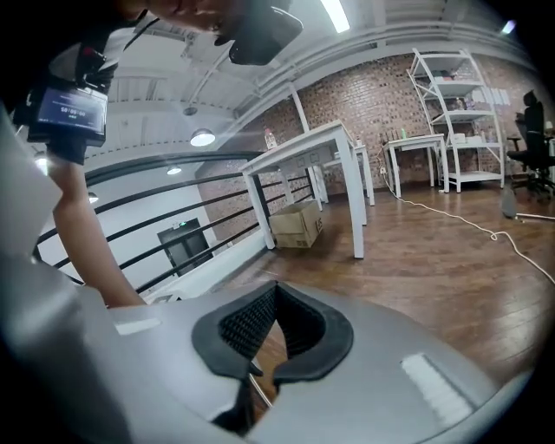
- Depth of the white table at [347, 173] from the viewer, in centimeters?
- approx. 55.7cm
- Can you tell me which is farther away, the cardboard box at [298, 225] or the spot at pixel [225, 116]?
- the spot at pixel [225, 116]
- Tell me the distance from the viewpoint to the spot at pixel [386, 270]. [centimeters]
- approx. 49.2cm
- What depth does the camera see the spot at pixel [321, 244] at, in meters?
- approx. 0.937m
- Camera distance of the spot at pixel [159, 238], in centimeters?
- approx. 397.6cm
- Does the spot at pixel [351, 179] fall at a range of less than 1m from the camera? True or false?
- true
